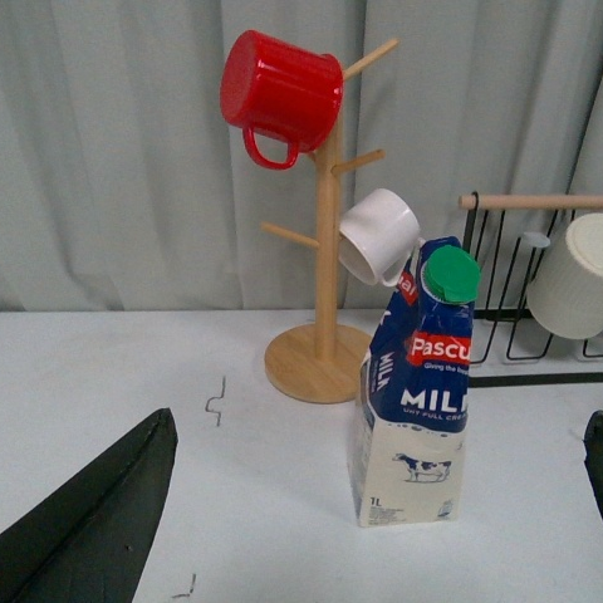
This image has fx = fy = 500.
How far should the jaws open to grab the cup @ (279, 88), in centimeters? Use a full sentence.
The width of the cup @ (279, 88) is 8.8cm.
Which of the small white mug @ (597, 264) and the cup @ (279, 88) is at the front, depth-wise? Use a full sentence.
Looking at the small white mug @ (597, 264) and the cup @ (279, 88), what sits nearer the lens is the cup.
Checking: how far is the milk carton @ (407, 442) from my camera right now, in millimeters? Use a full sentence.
Looking through the camera, the milk carton @ (407, 442) is about 312mm away.
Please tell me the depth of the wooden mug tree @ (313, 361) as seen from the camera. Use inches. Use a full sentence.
The z-distance from the camera to the wooden mug tree @ (313, 361) is 20.5in.
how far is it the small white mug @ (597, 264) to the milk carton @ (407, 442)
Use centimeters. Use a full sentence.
The vector from the small white mug @ (597, 264) to the milk carton @ (407, 442) has a length of 23.5cm.
